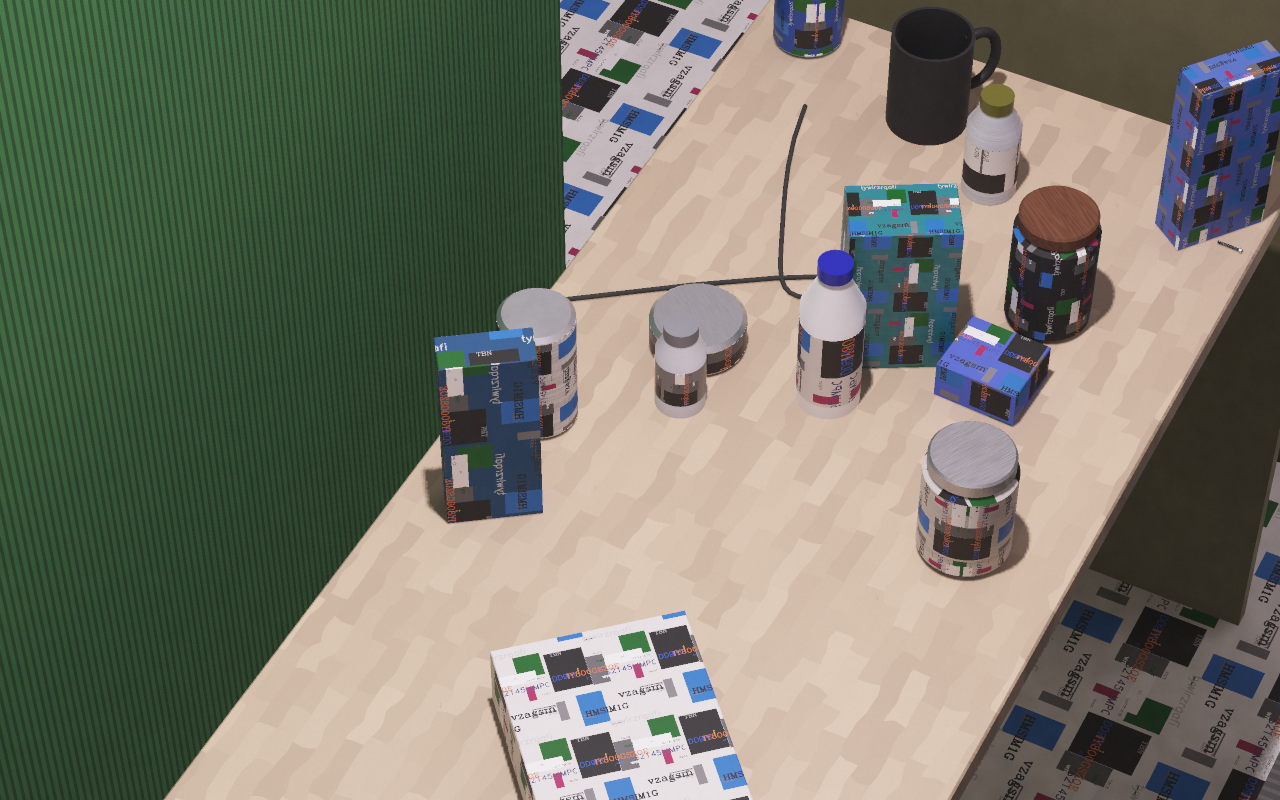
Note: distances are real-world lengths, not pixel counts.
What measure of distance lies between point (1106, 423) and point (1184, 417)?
65.6cm

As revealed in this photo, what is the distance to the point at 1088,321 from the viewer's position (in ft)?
9.543

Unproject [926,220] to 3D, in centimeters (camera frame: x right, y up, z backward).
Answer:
(23.8, 14.9, -276.4)

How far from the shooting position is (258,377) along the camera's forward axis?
3.037m

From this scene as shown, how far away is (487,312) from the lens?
11.458ft

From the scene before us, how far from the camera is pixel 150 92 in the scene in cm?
266.8

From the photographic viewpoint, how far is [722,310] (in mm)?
2869

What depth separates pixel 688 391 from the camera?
280.7 cm

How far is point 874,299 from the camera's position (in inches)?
110.51

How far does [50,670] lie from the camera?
286.2cm

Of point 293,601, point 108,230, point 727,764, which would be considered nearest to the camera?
point 727,764

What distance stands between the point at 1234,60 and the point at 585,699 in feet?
2.696

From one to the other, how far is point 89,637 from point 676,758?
64.7cm

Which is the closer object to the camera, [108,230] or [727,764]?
[727,764]

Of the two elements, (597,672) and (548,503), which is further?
(548,503)

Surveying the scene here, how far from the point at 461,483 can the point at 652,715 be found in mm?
291

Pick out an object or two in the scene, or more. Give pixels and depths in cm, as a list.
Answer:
- bottle (680, 367): 278.4 cm

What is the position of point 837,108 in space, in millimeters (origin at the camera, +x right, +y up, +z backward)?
(184, 271, -3096)
